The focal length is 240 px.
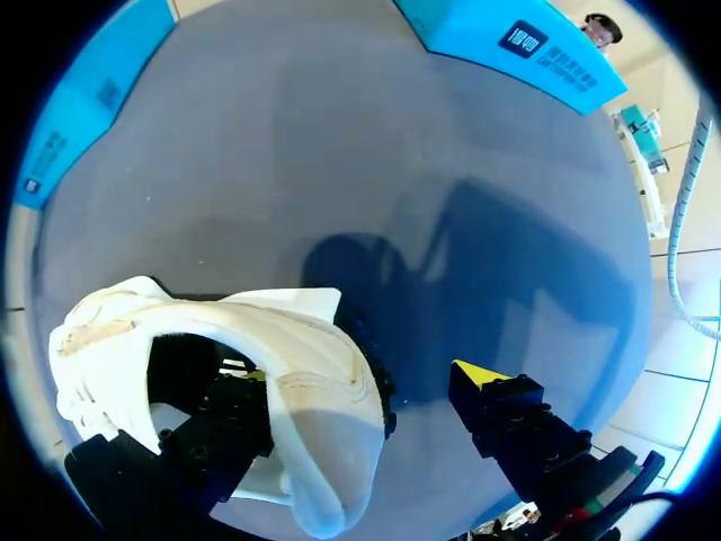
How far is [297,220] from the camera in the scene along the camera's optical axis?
0.15 metres

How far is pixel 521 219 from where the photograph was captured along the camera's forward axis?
0.601ft

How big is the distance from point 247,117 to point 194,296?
0.14m

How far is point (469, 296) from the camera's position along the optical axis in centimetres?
17.0

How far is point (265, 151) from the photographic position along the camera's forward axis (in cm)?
14.2

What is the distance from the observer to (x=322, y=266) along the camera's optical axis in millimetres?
149

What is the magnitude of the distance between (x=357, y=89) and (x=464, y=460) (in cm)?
35.5

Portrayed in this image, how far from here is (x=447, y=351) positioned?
16.6cm

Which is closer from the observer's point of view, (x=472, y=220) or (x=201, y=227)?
(x=201, y=227)

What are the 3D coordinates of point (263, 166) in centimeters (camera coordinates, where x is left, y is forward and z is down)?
(8.1, 14.2, -7.9)

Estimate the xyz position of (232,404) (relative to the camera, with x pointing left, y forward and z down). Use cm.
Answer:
(5.0, 6.2, 4.4)

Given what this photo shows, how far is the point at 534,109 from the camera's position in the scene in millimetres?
202

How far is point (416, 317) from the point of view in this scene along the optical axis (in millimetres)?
161

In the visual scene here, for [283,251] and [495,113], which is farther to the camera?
[495,113]

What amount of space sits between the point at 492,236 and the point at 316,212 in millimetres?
138

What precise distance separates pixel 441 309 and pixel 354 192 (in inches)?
4.03

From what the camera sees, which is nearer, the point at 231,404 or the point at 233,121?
the point at 231,404

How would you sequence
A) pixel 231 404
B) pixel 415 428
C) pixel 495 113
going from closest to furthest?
pixel 231 404, pixel 415 428, pixel 495 113

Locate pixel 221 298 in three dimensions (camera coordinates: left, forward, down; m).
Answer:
(0.105, 0.135, 0.014)

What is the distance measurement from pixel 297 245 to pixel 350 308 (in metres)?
0.05

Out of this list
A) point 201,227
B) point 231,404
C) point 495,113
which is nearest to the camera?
point 231,404

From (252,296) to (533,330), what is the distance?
233 mm

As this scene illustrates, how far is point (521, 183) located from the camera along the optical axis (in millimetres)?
185
